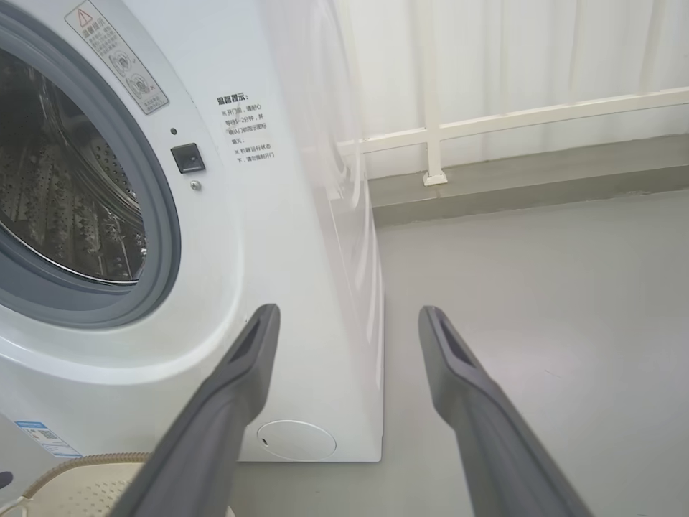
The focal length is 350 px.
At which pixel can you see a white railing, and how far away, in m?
(560, 111), 1.080 m

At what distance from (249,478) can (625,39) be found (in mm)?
1408

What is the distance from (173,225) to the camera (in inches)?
13.12

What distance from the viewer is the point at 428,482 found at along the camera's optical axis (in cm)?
46.2

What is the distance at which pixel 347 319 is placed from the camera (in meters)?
0.36

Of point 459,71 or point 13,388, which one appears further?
point 459,71

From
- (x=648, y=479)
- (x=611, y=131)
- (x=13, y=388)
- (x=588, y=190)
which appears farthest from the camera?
(x=611, y=131)

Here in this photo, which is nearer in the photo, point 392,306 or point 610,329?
point 610,329

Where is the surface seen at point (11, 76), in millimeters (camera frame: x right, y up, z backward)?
(-533, 292, -554)

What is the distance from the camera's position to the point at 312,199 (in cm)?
28.7

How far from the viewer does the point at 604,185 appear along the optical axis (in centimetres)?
101.4

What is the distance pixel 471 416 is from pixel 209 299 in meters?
0.35

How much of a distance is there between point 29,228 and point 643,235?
126.1 cm

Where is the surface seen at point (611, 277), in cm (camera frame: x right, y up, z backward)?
(56.2, -4.0, -73.9)

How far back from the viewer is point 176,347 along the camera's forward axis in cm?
41.6

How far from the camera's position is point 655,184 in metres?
0.99

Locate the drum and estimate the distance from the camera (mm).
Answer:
(44,179), 617 mm

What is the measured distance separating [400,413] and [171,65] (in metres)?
0.54

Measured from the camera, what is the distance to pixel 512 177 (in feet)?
3.65
